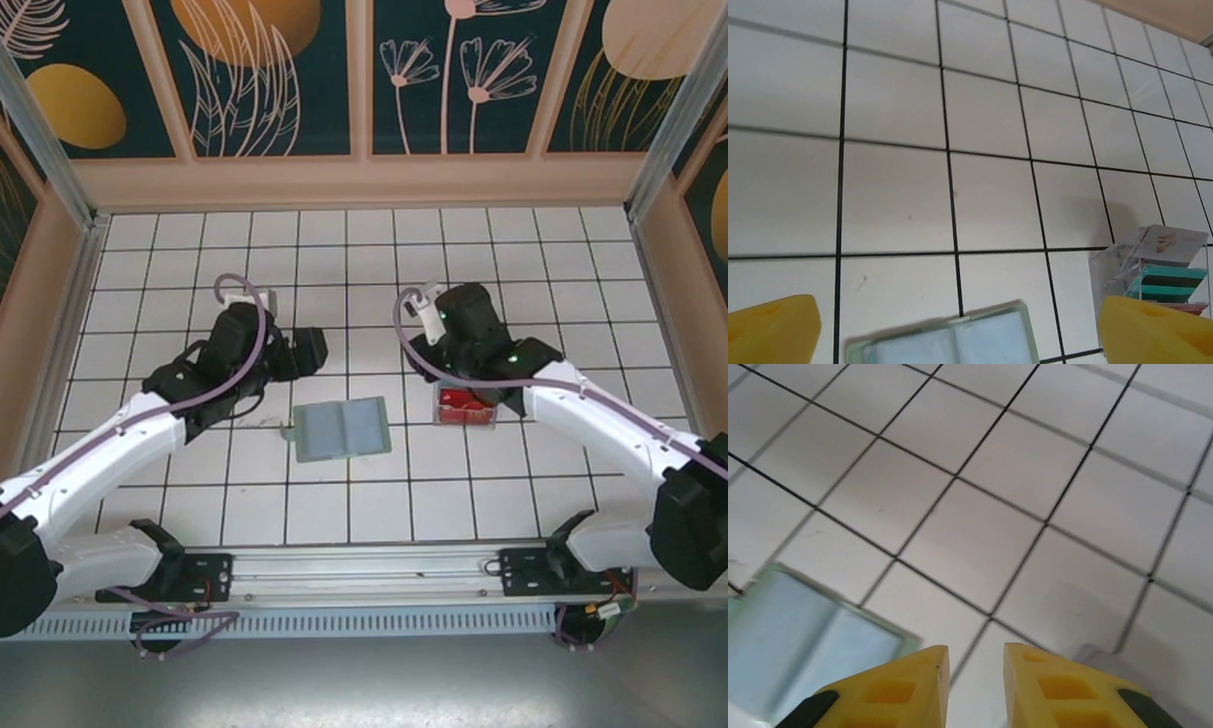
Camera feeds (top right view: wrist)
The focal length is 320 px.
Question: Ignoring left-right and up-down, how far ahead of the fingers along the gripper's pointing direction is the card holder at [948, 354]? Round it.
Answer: 10 centimetres

